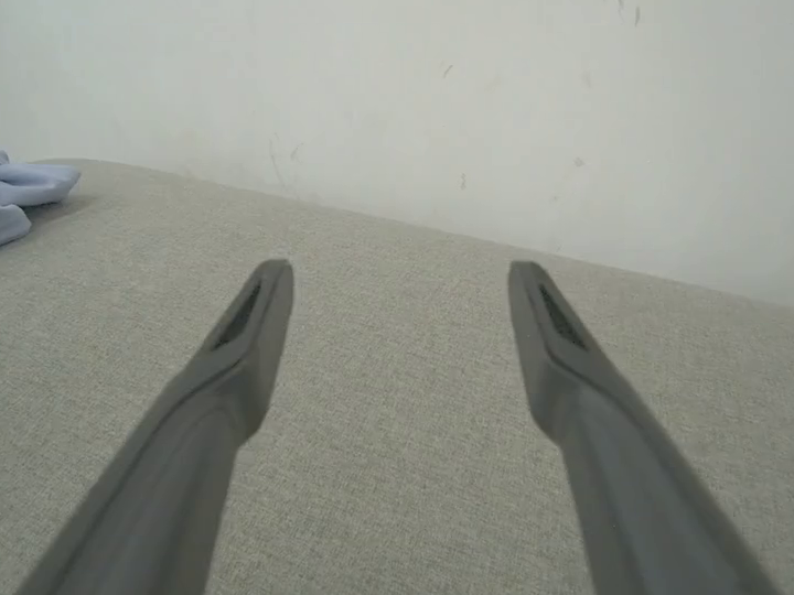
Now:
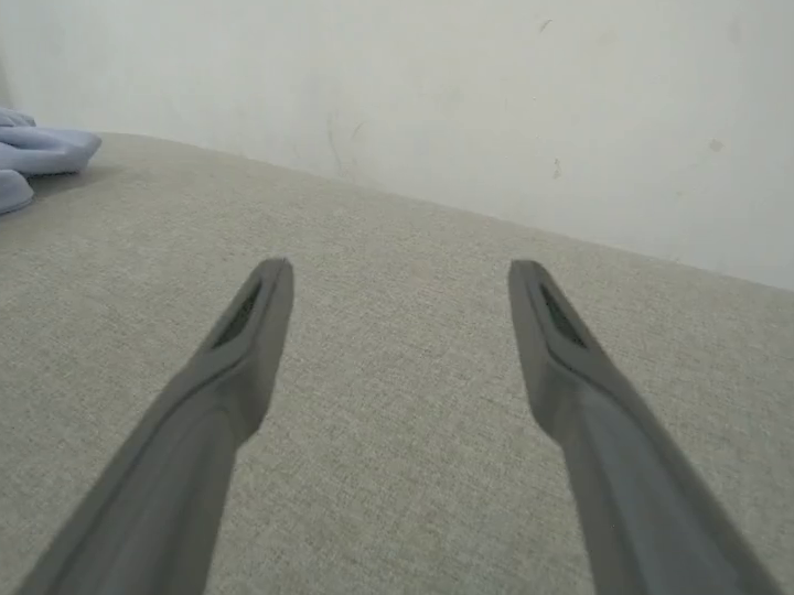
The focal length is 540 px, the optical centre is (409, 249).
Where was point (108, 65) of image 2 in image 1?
[52, 92]
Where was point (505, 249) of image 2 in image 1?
[424, 251]
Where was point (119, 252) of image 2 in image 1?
[125, 270]
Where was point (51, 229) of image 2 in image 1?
[58, 254]
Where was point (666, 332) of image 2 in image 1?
hidden
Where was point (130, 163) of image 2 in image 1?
[104, 191]
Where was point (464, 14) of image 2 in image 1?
[385, 59]
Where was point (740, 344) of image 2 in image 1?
[581, 308]
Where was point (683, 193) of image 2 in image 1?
[560, 199]
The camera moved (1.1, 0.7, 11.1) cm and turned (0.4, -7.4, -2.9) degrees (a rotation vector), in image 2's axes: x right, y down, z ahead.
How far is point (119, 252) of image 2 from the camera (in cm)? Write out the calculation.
Match in image 1: (125, 270)
Lens distortion: small
Corrected for the turn = (125, 270) rotated by (-0.4, 7.4, 2.9) degrees = (208, 261)
Parallax in x = 208 - 119 = 89 px
Pixels from centre = 208 - 409 = -201 px
Depth = (focal length * move right - pixels from centre * move ahead) / parallax = (540 * 1.1 - (-201) * 11.1) / 89 = (594 - (-2231.1)) / 89 = 2825.1 / 89 = 31.7 cm
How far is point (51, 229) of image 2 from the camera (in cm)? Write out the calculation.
Match in image 1: (58, 254)
Lens distortion: small
Corrected for the turn = (58, 254) rotated by (-0.4, 7.4, 2.9) degrees = (150, 242)
Parallax in x = 150 - 51 = 99 px
Pixels from centre = 150 - 409 = -259 px
Depth = (focal length * move right - pixels from centre * move ahead) / parallax = (540 * 1.1 - (-259) * 11.1) / 99 = (594 - (-2874.9)) / 99 = 3468.9 / 99 = 35.0 cm
